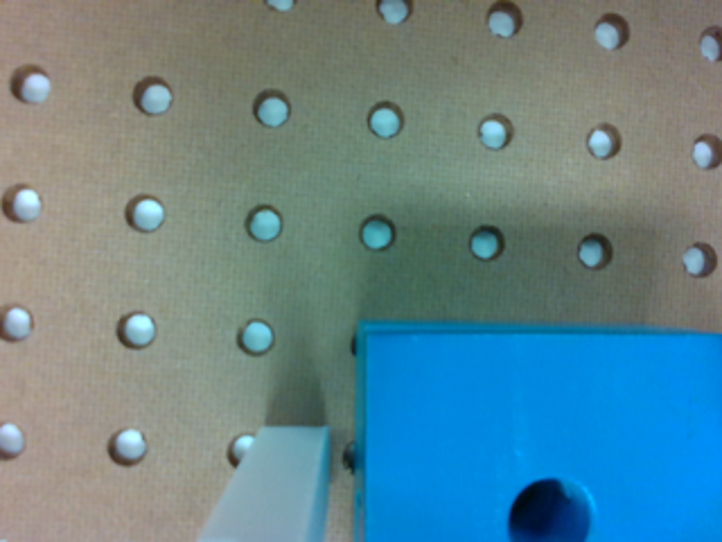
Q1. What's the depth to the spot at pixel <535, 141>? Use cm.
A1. 15.9 centimetres.

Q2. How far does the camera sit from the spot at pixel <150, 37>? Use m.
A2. 0.150 metres.

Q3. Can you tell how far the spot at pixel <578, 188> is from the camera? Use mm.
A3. 160 millimetres.

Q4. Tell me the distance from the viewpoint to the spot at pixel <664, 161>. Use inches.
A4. 6.4 inches.

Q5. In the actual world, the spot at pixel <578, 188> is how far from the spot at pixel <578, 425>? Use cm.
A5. 5.8 centimetres.

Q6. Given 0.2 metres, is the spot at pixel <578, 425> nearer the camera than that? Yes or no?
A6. Yes.

